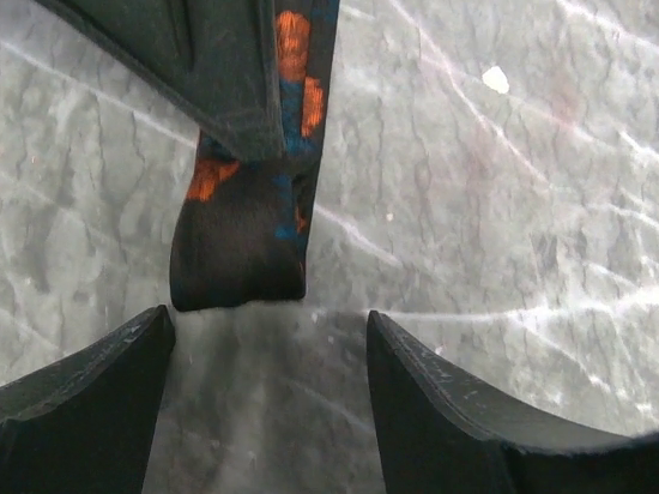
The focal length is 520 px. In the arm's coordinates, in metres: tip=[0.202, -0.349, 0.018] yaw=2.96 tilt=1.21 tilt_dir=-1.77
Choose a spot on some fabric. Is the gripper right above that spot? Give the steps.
Fabric: at (239, 252)
Spot straight below the gripper: (267, 328)
Offset right in the image ≈ -0.009 m
Offset up in the image ≈ 0.020 m
Image right, in the arm's axes = (cos(yaw), sin(yaw)) = (cos(2.96), sin(2.96)) = (-0.984, 0.181)
Image up, in the arm's axes = (-sin(yaw), cos(yaw)) = (-0.181, -0.984)
Move = offset right * image right + offset up * image up = -0.009 * (-0.984, 0.181) + 0.020 * (-0.181, -0.984) = (0.005, -0.021) m
New position = tip + move = (0.202, -0.349) + (0.005, -0.021) = (0.207, -0.370) m
Distance to move = sqrt(0.005^2 + (-0.021)^2) = 0.022 m
Lined up (within 0.02 m)? 0.022 >= 0.02, so no
